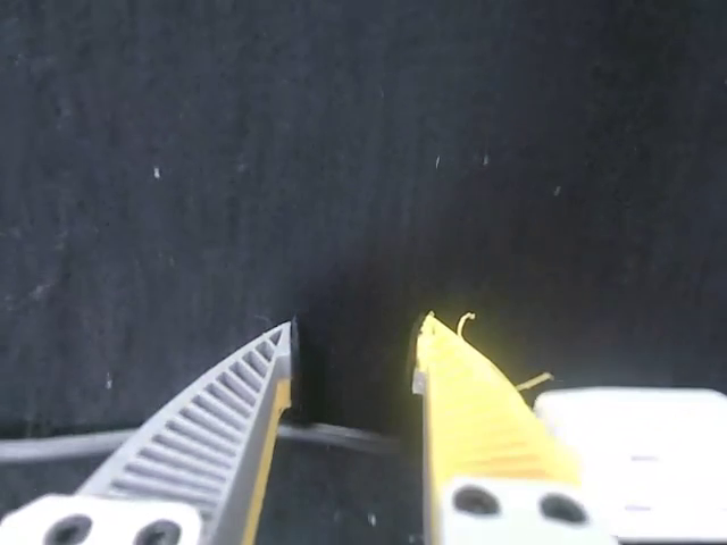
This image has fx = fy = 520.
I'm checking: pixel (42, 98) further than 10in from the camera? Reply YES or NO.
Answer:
NO
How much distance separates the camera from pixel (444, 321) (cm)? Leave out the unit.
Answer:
13.6
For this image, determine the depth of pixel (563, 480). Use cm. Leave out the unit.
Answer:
7.8
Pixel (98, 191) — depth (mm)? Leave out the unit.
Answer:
127
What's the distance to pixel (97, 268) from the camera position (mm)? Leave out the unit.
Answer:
130
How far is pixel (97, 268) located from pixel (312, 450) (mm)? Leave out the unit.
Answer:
73
